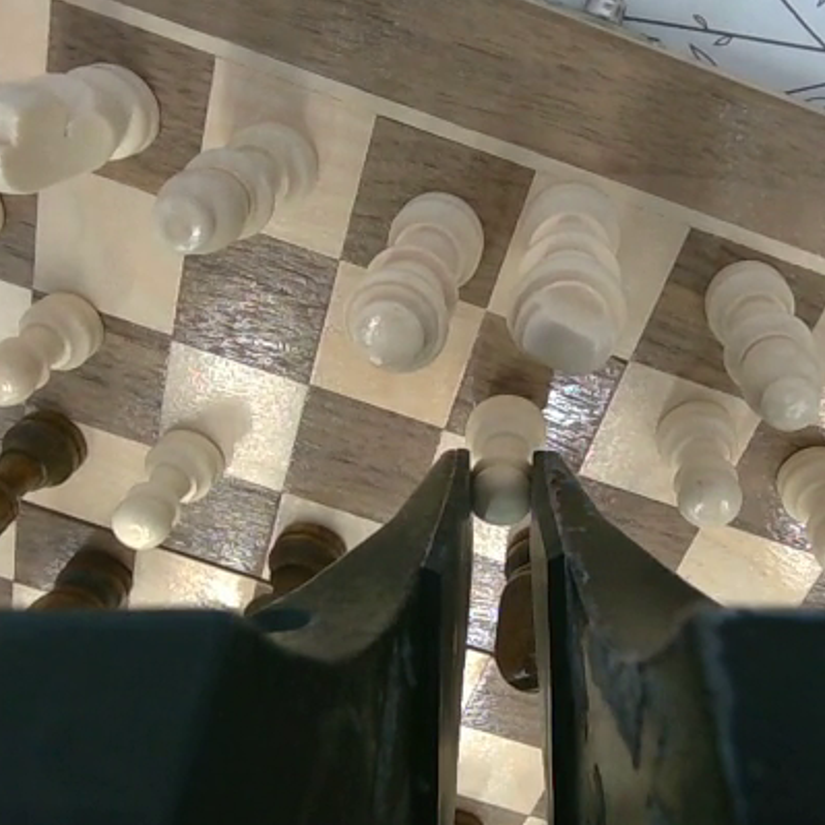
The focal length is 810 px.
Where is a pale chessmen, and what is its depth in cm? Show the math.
Location: (32, 133)
Edges: (46, 76), (65, 177)
Apparent size = √((65 - 46)² + (177 - 76)²) = 103 px
Actual size ≈ 1.6 cm
Distance = focal length × actual size / apparent size = 810 × 1.6 / 103 = 12.6 cm
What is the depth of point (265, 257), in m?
0.162
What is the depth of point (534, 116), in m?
0.145
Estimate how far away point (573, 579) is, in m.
0.087
